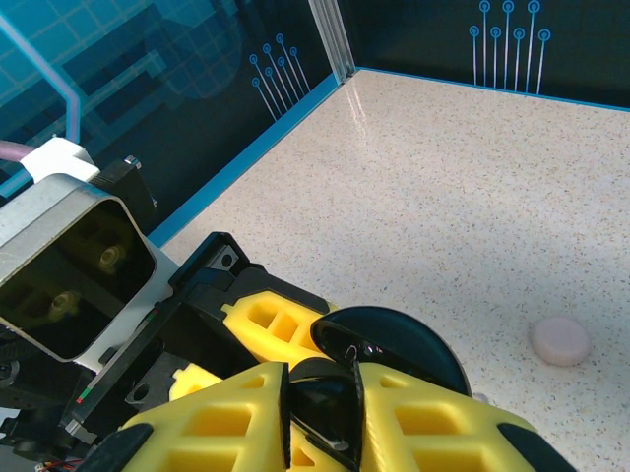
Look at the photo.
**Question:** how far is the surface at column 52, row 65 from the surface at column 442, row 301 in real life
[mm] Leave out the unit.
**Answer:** 631

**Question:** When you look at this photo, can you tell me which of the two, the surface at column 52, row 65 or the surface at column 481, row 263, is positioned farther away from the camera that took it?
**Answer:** surface at column 52, row 65

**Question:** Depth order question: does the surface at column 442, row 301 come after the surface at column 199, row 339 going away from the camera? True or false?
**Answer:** True

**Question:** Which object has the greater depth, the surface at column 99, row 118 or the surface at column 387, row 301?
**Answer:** surface at column 99, row 118

